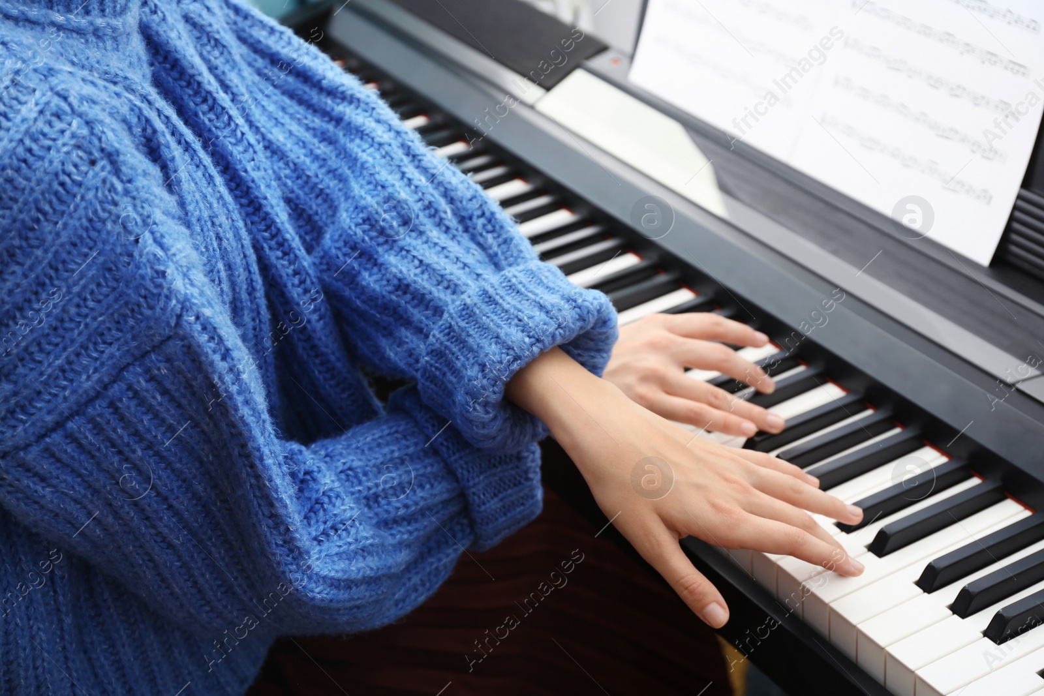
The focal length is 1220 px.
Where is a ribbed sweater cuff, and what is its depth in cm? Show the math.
Pixel: (507, 348)
Opposite edges: (438, 410), (583, 289)
Apparent size = √((583 − 438)² + (410 − 289)²) = 189 px
Actual size ≈ 10.7 cm
Distance = focal length × actual size / apparent size = 1220 × 10.7 / 189 = 69.1 cm
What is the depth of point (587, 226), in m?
0.952
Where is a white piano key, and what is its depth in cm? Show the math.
Pixel: (902, 560)
Opposite edges: (802, 615), (1015, 502)
Apparent size = √((1015 − 802)² + (615 − 502)²) = 241 px
Actual size ≈ 14.1 cm
Distance = focal length × actual size / apparent size = 1220 × 14.1 / 241 = 71.4 cm
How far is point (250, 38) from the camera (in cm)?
78.0
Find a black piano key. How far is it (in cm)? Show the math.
Pixel: (936, 518)
Opposite edges: (866, 549), (1002, 487)
Apparent size = √((1002 − 866)² + (549 − 487)²) = 149 px
Actual size ≈ 8.9 cm
Distance = focal length × actual size / apparent size = 1220 × 8.9 / 149 = 72.9 cm
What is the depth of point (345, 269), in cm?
74.2
